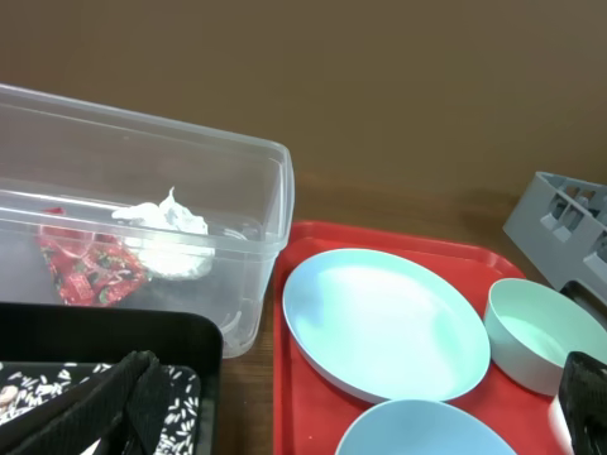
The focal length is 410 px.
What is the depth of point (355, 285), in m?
0.409
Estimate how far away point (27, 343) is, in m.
0.246
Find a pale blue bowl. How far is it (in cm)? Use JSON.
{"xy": [407, 427], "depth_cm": 25.2}
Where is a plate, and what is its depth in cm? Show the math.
Pixel: (387, 329)
Edge pixels: (288, 326), (483, 326)
Apparent span = 483 − 288 = 195 px
Physical span ≈ 17.6 cm
Depth = focal length × physical span ÷ apparent span = 410 × 17.6 ÷ 195 = 37.0 cm
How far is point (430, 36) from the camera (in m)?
0.551
